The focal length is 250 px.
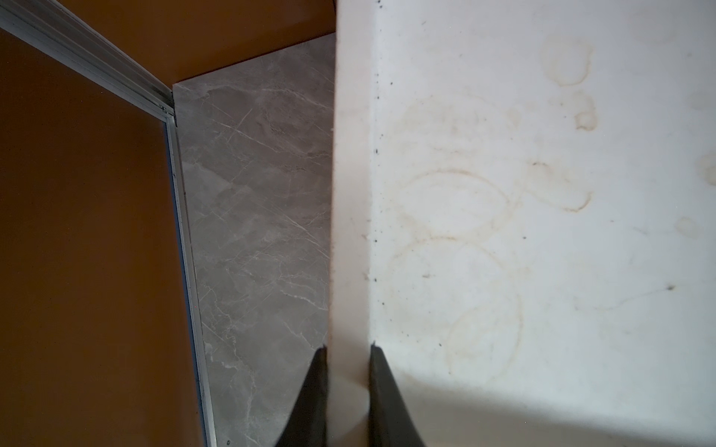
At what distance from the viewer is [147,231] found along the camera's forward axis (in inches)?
14.82

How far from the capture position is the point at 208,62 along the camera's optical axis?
41.4 centimetres

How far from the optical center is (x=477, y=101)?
0.396 feet

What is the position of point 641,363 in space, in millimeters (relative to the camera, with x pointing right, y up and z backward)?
(127, -59, -109)

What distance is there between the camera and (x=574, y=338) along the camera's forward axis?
0.110 m

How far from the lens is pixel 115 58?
0.361m

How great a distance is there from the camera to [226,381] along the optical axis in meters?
0.365

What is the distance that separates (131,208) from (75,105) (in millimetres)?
134

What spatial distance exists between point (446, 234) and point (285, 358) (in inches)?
12.97

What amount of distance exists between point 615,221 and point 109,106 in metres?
0.558

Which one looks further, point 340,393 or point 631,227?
point 631,227

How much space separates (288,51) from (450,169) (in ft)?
1.267

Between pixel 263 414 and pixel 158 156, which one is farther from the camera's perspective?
pixel 158 156

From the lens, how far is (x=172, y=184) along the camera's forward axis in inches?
16.66

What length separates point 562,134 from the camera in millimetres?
117

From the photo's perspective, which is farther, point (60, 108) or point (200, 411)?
point (200, 411)

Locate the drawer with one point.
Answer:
(351, 193)

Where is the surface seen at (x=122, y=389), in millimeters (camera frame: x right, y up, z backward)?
(-276, -192, -299)
